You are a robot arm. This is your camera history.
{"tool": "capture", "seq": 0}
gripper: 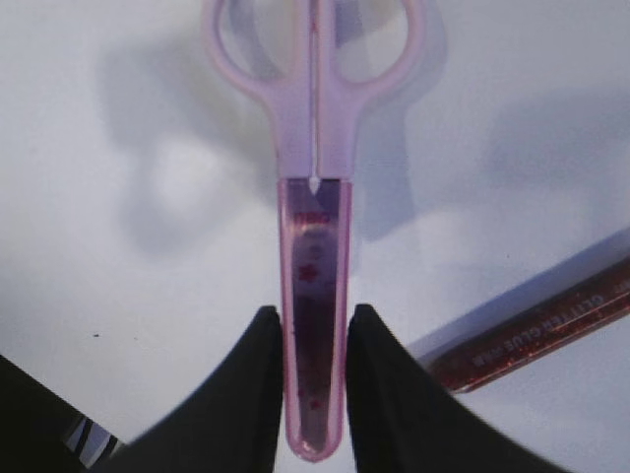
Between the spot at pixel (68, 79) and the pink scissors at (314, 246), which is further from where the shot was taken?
The spot at pixel (68, 79)
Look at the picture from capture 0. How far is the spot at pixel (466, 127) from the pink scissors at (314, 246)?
6.7 centimetres
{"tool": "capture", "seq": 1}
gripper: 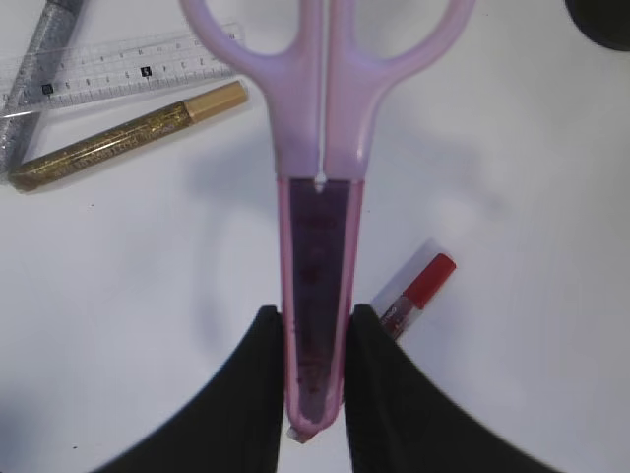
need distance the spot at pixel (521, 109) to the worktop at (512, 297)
11.2 centimetres
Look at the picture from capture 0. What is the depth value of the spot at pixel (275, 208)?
15.1 centimetres
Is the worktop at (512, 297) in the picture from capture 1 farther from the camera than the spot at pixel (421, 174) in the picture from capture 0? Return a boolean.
True
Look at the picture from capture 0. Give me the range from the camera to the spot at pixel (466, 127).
14.0 centimetres
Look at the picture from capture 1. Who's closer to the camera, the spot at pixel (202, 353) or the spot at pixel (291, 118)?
The spot at pixel (291, 118)
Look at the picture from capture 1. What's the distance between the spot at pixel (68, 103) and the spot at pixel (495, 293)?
26.3 centimetres
